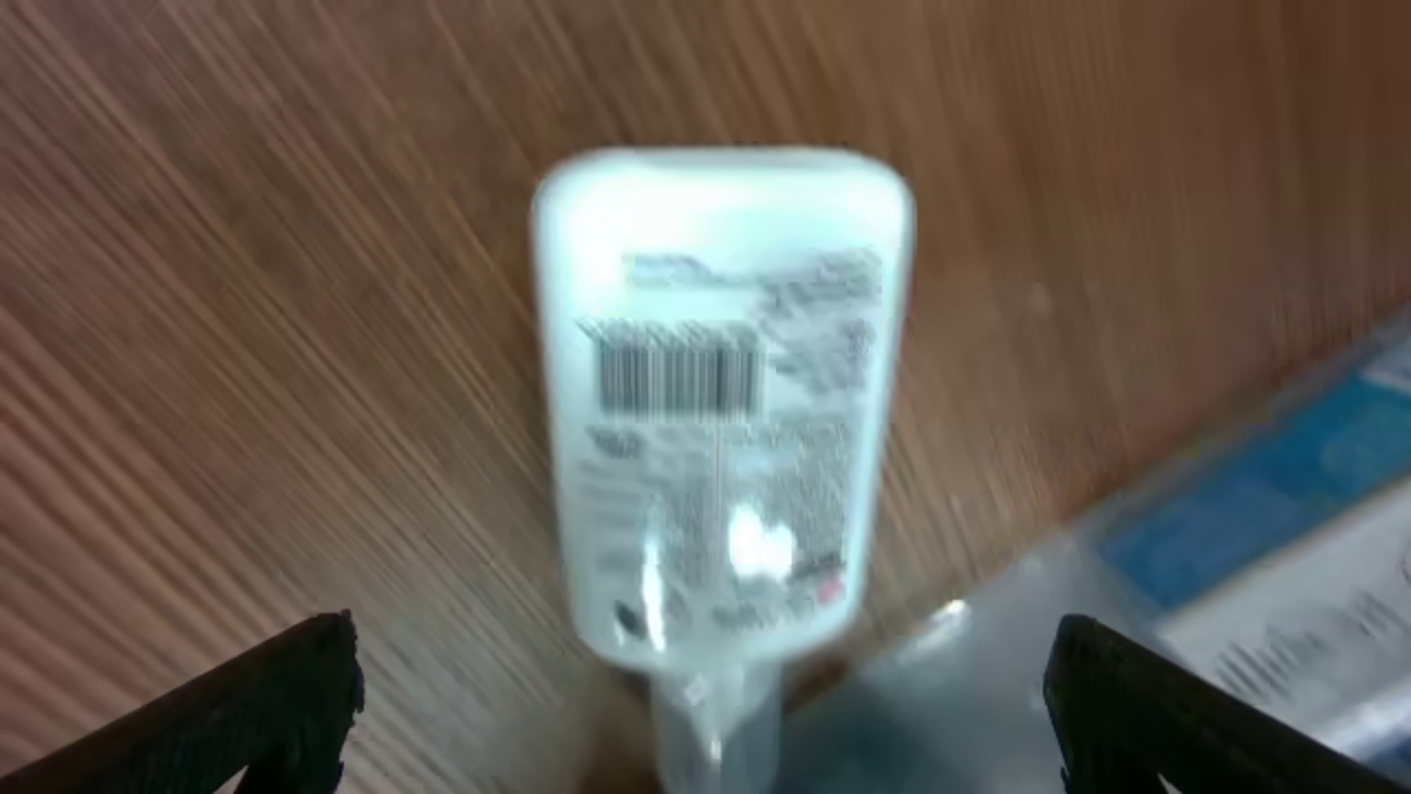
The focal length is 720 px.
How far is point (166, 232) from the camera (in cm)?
11.8
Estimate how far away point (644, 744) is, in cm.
18.8
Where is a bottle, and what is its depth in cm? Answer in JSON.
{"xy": [722, 254], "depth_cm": 10.7}
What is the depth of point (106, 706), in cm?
15.4
